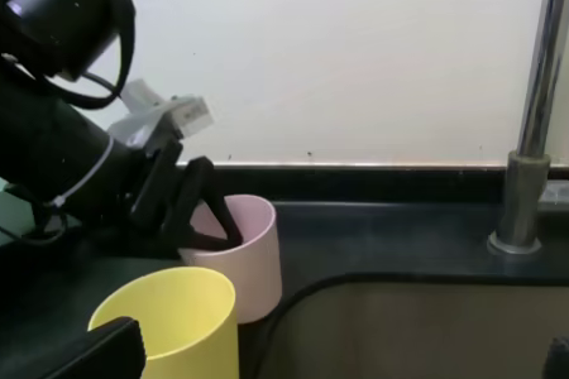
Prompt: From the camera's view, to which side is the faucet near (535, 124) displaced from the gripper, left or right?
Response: Right

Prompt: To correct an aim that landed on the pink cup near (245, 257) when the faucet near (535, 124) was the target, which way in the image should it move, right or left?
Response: Right

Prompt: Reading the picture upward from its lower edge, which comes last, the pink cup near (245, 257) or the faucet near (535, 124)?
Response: The faucet

